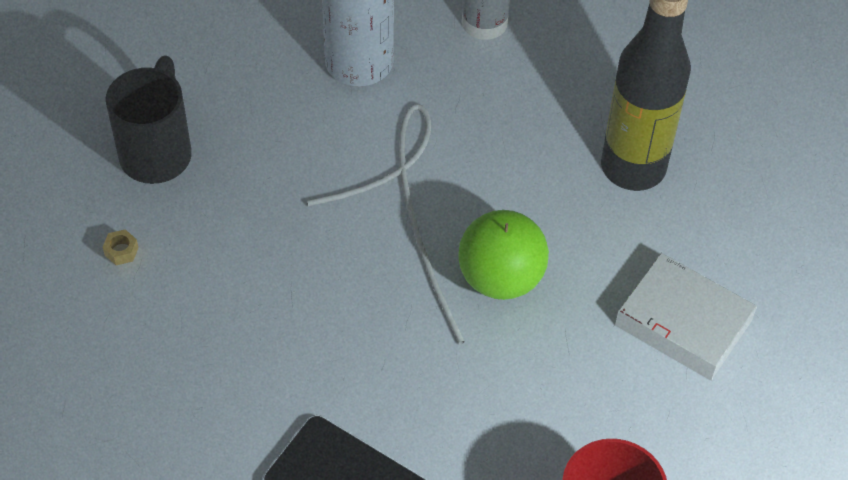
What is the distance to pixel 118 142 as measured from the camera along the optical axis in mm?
1412

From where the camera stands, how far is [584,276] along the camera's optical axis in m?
1.40

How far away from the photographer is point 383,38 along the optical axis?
146.3 centimetres

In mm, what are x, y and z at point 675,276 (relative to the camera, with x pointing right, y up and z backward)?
(212, -31, -1369)

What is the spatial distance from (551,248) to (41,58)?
514 millimetres

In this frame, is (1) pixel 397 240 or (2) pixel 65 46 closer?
(1) pixel 397 240

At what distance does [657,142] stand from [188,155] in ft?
1.36

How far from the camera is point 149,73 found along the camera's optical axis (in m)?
1.41

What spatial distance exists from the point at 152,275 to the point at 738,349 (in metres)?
0.50

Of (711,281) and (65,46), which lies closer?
(711,281)

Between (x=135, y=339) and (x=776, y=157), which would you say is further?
(x=776, y=157)

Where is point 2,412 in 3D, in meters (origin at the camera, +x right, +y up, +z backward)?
(-0.341, -0.140, -1.313)

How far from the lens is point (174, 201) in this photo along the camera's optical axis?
1.43 meters

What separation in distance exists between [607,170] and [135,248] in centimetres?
42.1

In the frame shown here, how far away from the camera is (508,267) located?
1.33 metres

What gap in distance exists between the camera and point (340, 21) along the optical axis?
1.44 metres

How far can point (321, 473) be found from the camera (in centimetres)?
127.9
